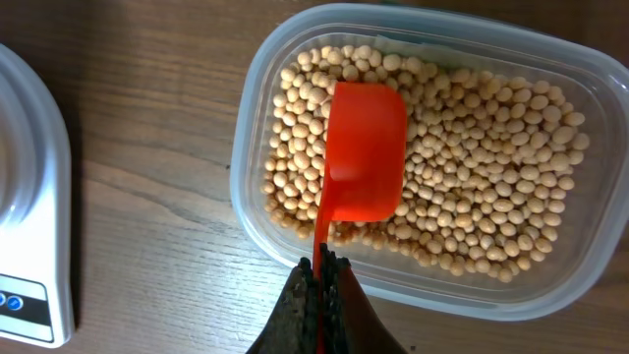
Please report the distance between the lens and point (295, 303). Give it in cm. 7.5 centimeters
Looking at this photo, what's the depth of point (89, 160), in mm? 224 millimeters
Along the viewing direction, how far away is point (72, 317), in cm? 24.4 centimeters
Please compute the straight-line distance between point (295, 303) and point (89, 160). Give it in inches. 8.6 inches
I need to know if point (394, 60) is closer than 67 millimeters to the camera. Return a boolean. false
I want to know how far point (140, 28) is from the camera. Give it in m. 0.203 meters
